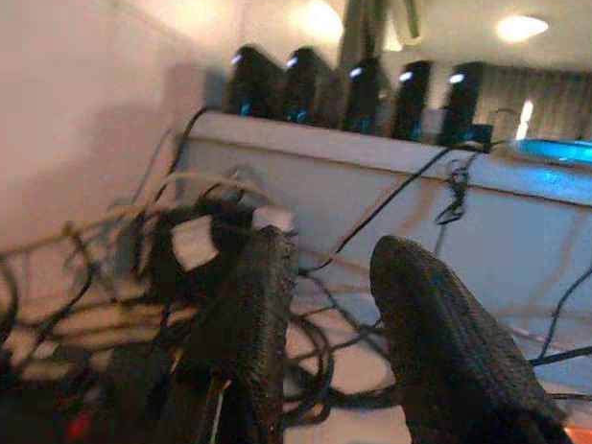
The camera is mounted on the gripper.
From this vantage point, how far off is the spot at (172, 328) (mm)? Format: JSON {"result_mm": 311}
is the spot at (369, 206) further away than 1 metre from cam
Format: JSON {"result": false}
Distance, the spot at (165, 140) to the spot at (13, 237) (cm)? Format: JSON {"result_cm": 23.5}
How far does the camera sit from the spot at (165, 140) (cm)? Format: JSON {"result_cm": 55.1}
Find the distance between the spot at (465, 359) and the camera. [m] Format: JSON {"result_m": 0.061}
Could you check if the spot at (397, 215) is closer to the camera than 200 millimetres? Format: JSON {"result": false}
